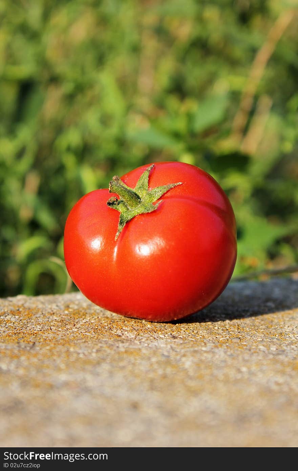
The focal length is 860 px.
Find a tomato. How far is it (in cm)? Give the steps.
Pixel: (153, 242)
Endpoints: (67, 264), (235, 221)
Apparent span = sqrt((235 - 67)^2 + (264 - 221)^2) = 173 px
Actual span ≈ 7.2 cm
Distance from the camera = focal length * actual span / apparent span = 860 * 7.2 / 173 = 35.8 cm
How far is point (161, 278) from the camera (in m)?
0.35
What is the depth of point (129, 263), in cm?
35.3
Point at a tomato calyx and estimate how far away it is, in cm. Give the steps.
Pixel: (135, 198)
Endpoints: (113, 208), (181, 182)
Apparent span = sqrt((181 - 113)^2 + (208 - 182)^2) = 73 px
Actual span ≈ 3.0 cm
Distance from the camera = focal length * actual span / apparent span = 860 * 3.0 / 73 = 35.3 cm
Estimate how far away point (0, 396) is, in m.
0.30
